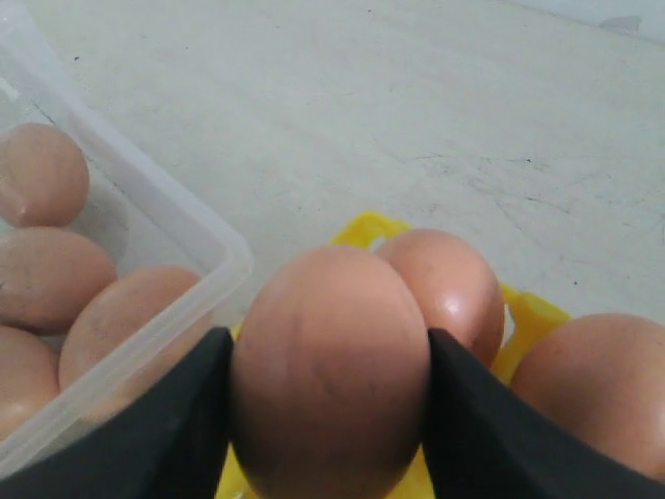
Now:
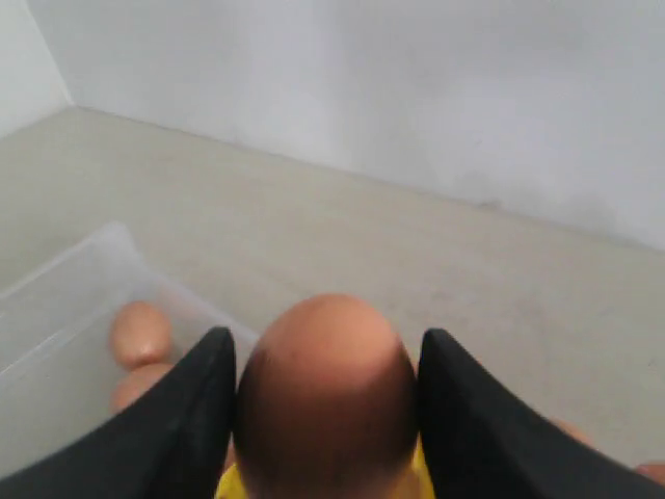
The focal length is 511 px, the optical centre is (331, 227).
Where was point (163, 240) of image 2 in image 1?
[122, 51]
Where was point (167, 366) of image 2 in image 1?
[60, 239]
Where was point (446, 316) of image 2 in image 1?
[536, 197]
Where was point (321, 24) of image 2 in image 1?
out of view
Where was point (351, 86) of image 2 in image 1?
out of view
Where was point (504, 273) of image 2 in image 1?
[643, 134]
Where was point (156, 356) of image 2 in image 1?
[59, 218]
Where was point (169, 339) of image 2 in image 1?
[87, 193]
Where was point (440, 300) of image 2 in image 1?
[527, 170]
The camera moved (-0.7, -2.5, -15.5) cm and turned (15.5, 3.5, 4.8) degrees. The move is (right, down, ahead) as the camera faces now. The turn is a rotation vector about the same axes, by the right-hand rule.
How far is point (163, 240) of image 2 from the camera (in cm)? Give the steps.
Match in image 1: (122, 51)
Lens distortion: small
With the camera's turn undone = (122, 51) rotated by (-15.5, -3.5, -4.8) degrees = (88, 212)
Parallax in x = 88 - 163 = -75 px
Pixels from centre = 88 - 331 = -243 px
Depth = (focal length · move right - pixels from centre · move ahead) / parallax = (511 · (-0.7) - (-243) · (-15.5)) / (-75) = (-357.7 - 3766.5) / (-75) = -4124.2 / (-75) = 55.0 cm
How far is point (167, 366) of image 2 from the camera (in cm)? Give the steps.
Match in image 1: (60, 239)
Lens distortion: small
With the camera's turn undone = (60, 239) rotated by (-15.5, -3.5, -4.8) degrees = (11, 411)
Parallax in x = 11 - 167 = -156 px
Pixels from centre = 11 - 331 = -320 px
Depth = (focal length · move right - pixels from centre · move ahead) / parallax = (511 · (-0.7) - (-320) · (-15.5)) / (-156) = (-357.7 - 4960) / (-156) = -5317.7 / (-156) = 34.1 cm
